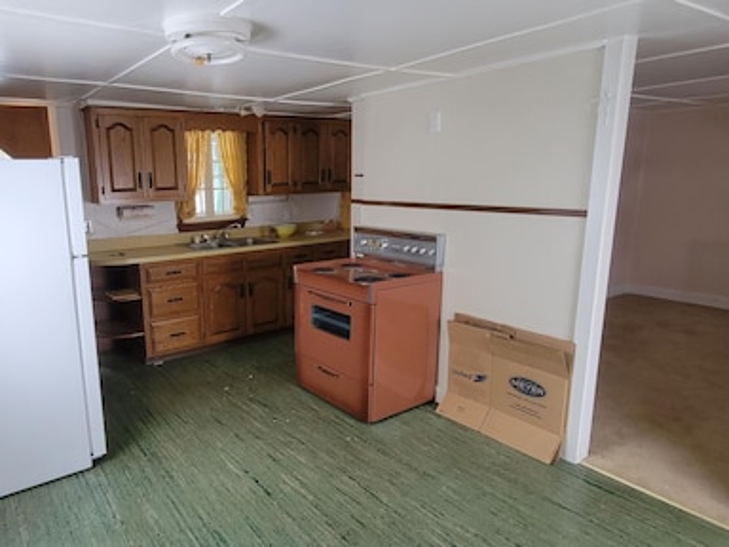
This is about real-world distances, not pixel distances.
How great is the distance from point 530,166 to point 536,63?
496 mm

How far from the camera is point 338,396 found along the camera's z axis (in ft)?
10.6

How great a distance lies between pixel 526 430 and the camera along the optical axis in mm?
2932

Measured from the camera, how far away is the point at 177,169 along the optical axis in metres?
3.97

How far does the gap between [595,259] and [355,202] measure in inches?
66.3

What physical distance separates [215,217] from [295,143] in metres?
1.05

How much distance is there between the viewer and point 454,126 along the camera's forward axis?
309 cm

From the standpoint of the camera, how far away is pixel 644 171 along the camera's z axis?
20.6ft

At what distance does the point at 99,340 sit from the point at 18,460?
1.80 m

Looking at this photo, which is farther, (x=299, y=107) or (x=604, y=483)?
(x=299, y=107)

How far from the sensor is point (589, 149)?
2.58m

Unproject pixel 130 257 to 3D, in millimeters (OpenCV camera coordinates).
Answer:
(-1820, -126, 3659)

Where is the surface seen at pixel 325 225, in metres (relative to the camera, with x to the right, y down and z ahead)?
(-0.45, -0.52, 5.41)

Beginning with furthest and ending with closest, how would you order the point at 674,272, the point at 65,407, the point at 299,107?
the point at 674,272, the point at 299,107, the point at 65,407

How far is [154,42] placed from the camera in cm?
199

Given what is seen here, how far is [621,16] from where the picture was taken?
2069mm

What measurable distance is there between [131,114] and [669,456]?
402cm

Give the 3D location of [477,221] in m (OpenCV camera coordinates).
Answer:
(0.61, -0.30, 3.06)

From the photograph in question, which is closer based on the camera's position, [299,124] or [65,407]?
[65,407]

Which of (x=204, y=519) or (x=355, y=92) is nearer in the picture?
(x=204, y=519)

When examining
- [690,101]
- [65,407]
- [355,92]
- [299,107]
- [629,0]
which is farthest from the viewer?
[690,101]

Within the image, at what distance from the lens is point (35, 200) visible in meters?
2.01

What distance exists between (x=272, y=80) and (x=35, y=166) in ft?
4.85
